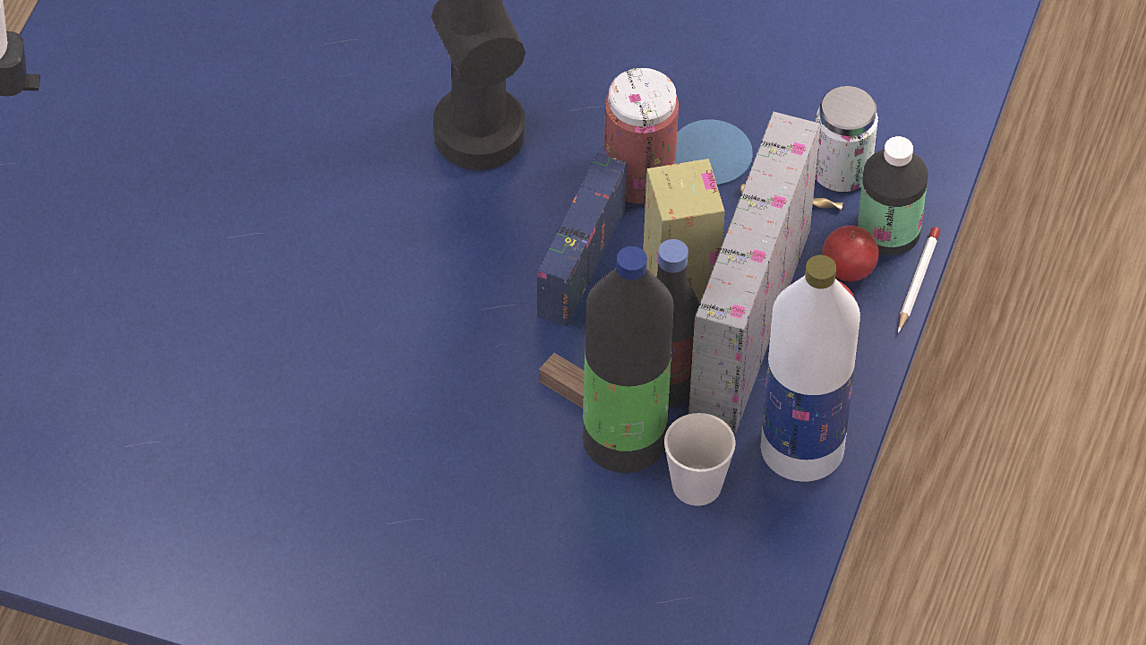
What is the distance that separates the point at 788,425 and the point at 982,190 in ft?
4.224

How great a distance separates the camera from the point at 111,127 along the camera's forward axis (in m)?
4.469

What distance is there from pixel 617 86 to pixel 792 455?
456mm

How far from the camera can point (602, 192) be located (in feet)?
14.171

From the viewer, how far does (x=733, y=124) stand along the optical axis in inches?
176.51

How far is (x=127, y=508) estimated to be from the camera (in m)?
4.169

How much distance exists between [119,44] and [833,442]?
97.1cm

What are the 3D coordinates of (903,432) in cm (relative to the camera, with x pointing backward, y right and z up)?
(-510.9, 41.9, -13.9)

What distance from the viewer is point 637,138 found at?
4.317m

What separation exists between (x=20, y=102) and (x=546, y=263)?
25.81 inches

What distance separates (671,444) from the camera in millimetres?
4154

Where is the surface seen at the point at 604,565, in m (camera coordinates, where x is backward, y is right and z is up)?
(-4.135, 0.033, -0.249)

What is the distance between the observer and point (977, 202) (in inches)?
209.82

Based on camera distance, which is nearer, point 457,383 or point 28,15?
point 457,383

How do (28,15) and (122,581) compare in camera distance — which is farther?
(28,15)

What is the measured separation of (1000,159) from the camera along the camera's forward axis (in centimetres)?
537.3
